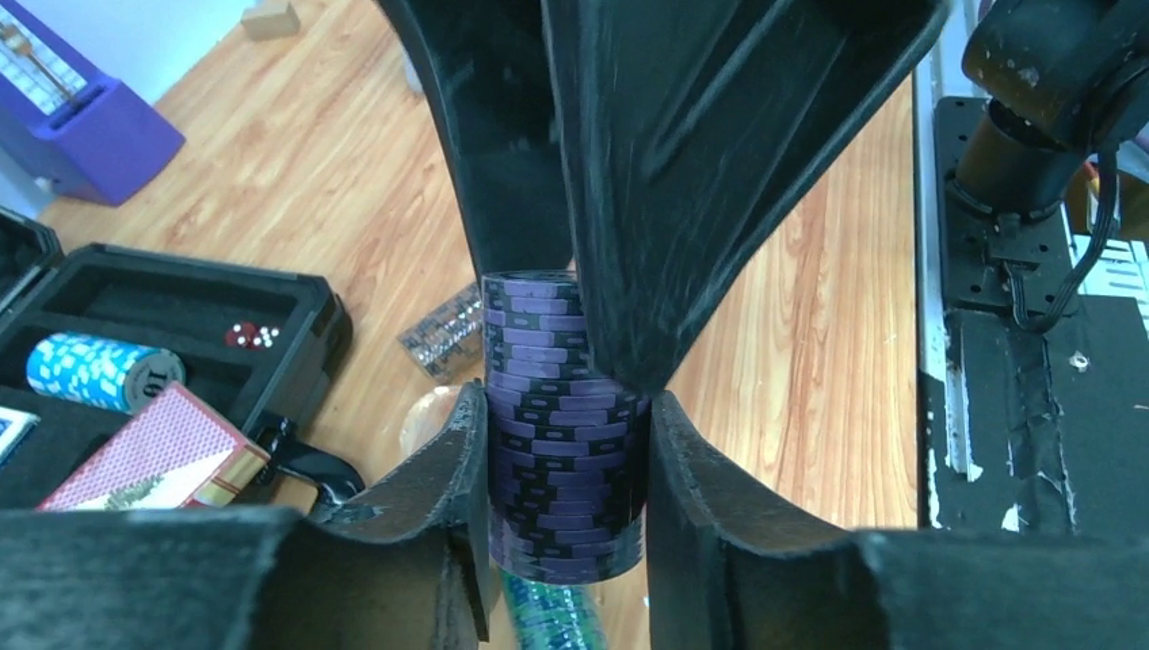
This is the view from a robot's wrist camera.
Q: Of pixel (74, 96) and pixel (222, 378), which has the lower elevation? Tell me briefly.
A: The one that's lower is pixel (222, 378).
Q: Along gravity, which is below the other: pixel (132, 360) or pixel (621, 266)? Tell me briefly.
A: The one that's lower is pixel (132, 360).
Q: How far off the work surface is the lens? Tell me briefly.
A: The lens's height over the work surface is 12.4 in.
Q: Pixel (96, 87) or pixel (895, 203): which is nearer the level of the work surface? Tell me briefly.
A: The one that's lower is pixel (895, 203).
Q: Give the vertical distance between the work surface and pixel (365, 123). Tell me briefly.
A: Relative to the work surface, the height of pixel (365, 123) is 0.0 in.
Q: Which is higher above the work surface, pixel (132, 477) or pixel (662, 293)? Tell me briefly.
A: The one that's higher is pixel (662, 293).
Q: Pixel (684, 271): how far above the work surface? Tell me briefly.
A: Pixel (684, 271) is 9.4 in above the work surface.
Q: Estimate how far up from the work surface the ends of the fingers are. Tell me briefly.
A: The fingertips are 7.1 in off the work surface.
